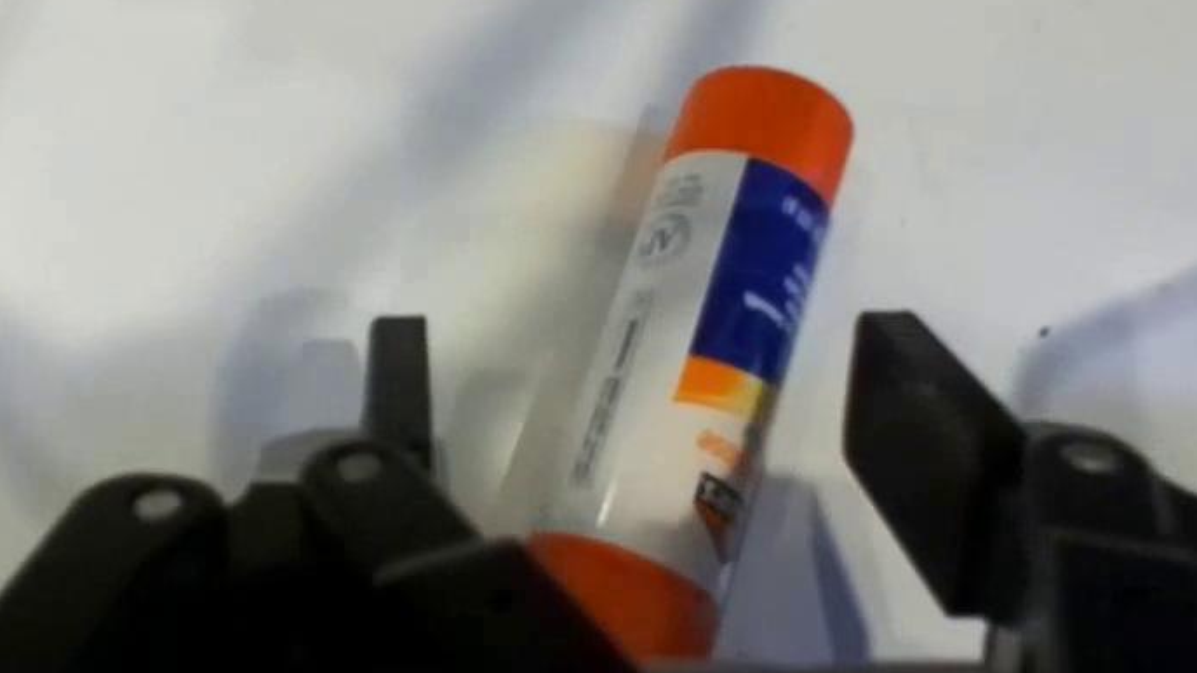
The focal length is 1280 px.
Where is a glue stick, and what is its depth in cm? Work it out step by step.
Pixel: (635, 539)
Edges: (601, 336), (777, 384)
Apparent span = √((777 - 601)² + (384 - 336)²) = 182 px
True span ≈ 2.5 cm
Depth = focal length × true span / apparent span = 1280 × 2.5 / 182 = 17.6 cm
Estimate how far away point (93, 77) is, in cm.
20.4
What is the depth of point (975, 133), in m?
0.232
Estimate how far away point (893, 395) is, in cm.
15.3
